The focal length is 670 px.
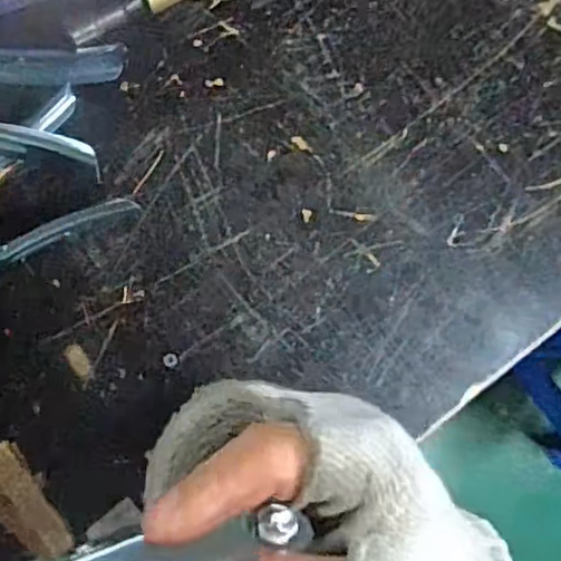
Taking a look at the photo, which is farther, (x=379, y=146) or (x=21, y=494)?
(x=379, y=146)

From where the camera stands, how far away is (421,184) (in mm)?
418

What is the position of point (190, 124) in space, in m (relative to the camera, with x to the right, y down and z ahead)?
(-0.054, -0.093, 0.385)

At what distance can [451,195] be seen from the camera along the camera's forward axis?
1.384 feet

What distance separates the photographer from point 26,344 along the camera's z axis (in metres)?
0.36

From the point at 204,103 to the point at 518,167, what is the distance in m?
0.19

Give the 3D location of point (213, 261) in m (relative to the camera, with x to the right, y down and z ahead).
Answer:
(-0.041, -0.012, 0.388)

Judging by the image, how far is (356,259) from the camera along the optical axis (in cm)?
40.9

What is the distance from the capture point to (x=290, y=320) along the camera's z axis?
0.40m

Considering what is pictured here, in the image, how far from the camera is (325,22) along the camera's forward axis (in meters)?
0.41

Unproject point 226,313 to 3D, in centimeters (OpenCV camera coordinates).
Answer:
(-3.3, 1.7, 38.9)

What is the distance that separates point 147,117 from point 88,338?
132mm

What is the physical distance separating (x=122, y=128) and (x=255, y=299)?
0.12m

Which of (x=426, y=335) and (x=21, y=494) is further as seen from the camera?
(x=426, y=335)

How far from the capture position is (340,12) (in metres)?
0.41

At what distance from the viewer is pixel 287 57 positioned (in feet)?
1.31

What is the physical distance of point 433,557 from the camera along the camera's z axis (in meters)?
0.24

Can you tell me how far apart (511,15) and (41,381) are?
35.8cm

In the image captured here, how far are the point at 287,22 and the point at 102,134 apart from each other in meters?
0.13

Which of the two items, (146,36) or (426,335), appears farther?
(426,335)

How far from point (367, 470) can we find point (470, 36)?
0.31 metres
